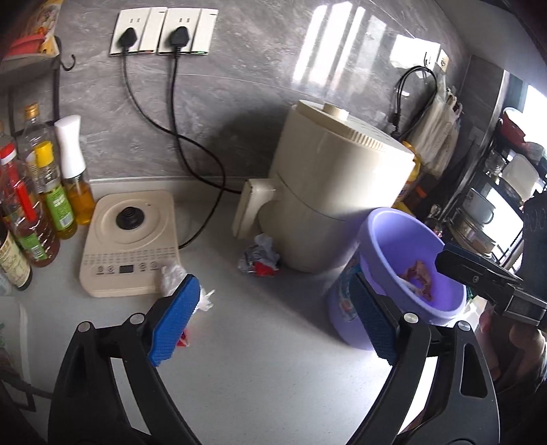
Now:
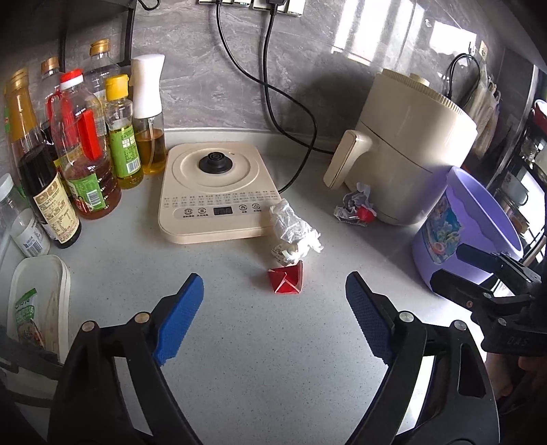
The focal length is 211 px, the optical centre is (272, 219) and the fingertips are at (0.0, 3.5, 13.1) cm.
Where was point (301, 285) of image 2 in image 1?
[188, 340]
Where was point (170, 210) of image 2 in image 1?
[88, 267]
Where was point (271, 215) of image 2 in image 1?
[162, 275]
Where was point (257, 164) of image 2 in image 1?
[167, 217]
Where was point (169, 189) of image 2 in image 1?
[89, 246]
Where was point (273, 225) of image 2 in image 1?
[162, 286]
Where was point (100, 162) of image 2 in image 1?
[37, 223]
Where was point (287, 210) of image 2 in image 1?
[174, 272]
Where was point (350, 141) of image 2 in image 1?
[248, 192]
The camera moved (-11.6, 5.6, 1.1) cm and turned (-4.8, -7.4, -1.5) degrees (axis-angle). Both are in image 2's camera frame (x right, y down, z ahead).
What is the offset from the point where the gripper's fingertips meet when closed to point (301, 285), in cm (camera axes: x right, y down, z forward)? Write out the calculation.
Match in image 1: (188, 340)
Lens distortion: too large to triangulate
Depth by eye ≈ 23.5 cm
Right of the camera ≈ 3.3 cm
Down from the camera ≈ 7.6 cm
From the fingertips = (right, down, depth) - fingertips = (3.3, 7.6, 23.5) - (0.0, 3.5, 13.1) = (3.3, 4.1, 10.4) cm
Between the fingers? no
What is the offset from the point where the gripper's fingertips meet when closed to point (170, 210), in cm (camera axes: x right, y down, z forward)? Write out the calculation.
Match in image 1: (88, 267)
Lens distortion: too large to triangulate
Depth by eye ≈ 24.6 cm
Right of the camera ≈ -13.0 cm
Down from the camera ≈ -1.2 cm
From the fingertips = (right, down, depth) - fingertips = (-13.0, -1.2, 24.6) - (0.0, 3.5, 13.1) = (-13.0, -4.7, 11.5) cm
Between the fingers? no
